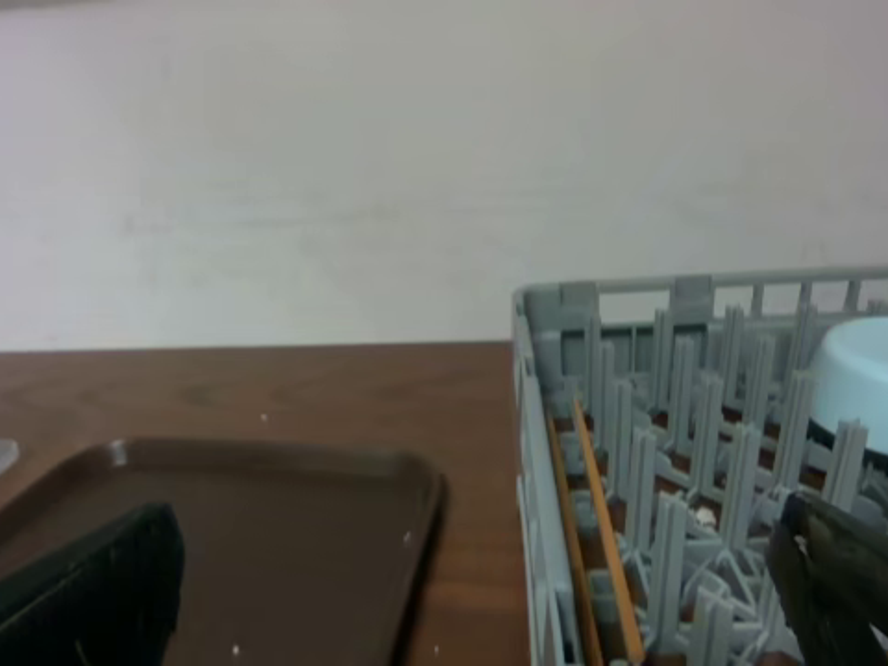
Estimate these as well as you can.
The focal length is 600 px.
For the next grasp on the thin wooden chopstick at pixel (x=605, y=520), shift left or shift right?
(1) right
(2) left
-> (1) right
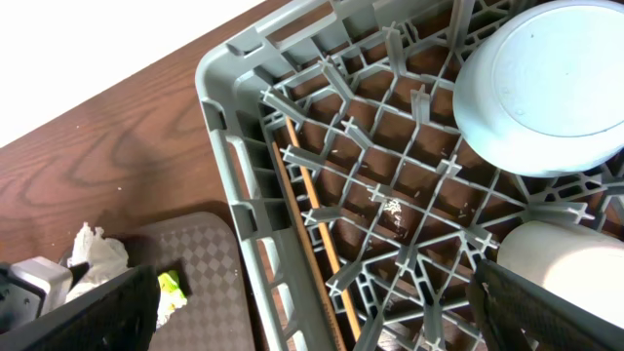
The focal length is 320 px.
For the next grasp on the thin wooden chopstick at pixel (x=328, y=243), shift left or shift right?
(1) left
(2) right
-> (2) right
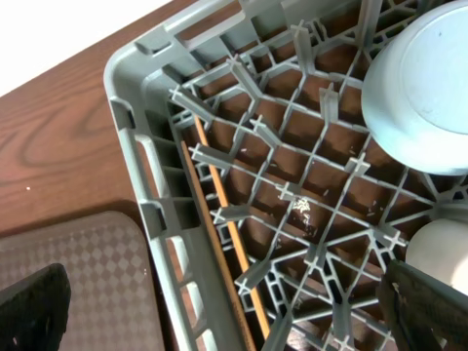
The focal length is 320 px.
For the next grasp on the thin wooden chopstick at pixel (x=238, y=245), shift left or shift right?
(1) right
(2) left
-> (1) right
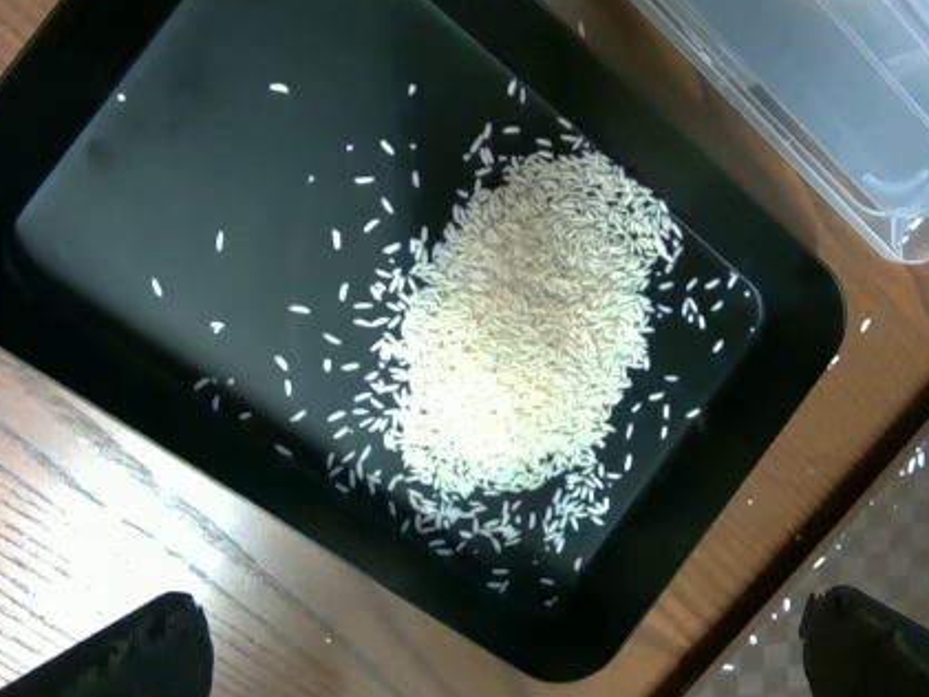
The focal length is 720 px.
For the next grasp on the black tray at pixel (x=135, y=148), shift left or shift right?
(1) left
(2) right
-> (1) left
